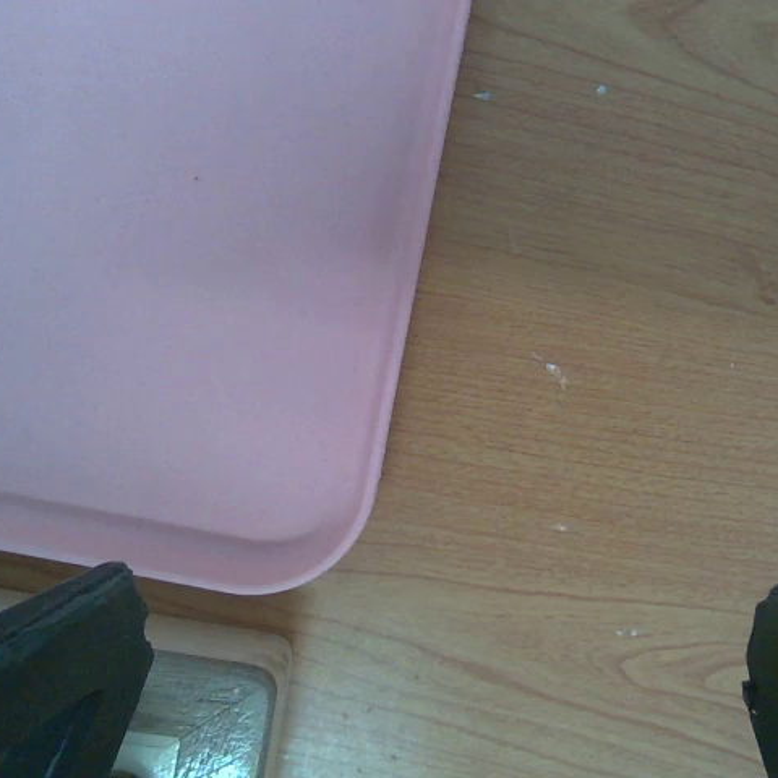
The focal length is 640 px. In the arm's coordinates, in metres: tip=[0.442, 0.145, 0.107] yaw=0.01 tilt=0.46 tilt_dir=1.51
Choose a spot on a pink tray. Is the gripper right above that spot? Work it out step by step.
Pink tray: at (179, 190)
Going straight down, the gripper lands at: (442, 505)
Gap right in the image ≈ -0.078 m
Gap up in the image ≈ 0.091 m
Image right, in the arm's axes = (cos(yaw), sin(yaw)) = (cos(0.01), sin(0.01)) = (1.000, 0.010)
Image up, in the arm's axes = (-sin(yaw), cos(yaw)) = (-0.010, 1.000)
Move = gap right × image right + gap up × image up = -0.078 × (1.000, 0.010) + 0.091 × (-0.010, 1.000) = (-0.079, 0.090) m
Target = tip + move = (0.442, 0.145) + (-0.079, 0.090) = (0.363, 0.235) m
Distance to move = √((-0.079)² + 0.090²) = 0.120 m
Lined up (within 0.02 m)? 0.120 ≥ 0.02, so no
